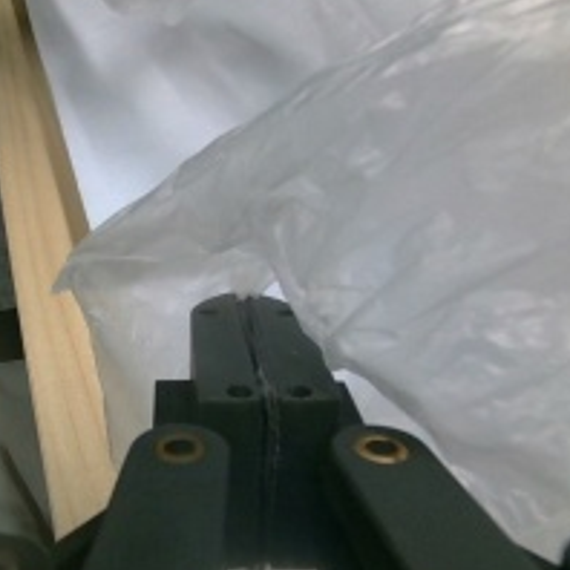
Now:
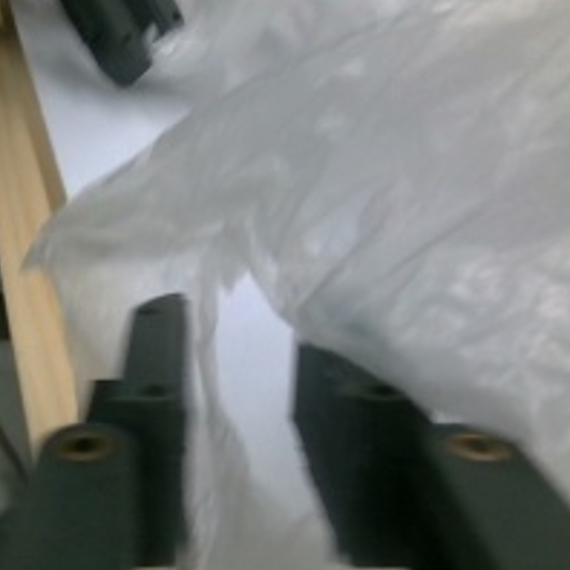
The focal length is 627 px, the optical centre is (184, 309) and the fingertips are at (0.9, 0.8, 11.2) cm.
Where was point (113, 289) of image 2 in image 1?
[145, 311]
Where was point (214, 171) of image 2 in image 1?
[244, 193]
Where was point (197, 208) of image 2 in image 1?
[228, 229]
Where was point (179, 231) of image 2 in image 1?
[210, 252]
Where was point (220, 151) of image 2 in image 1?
[250, 174]
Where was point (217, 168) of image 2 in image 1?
[247, 190]
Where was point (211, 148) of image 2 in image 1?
[240, 172]
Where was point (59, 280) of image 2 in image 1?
[88, 305]
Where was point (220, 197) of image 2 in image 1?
[251, 217]
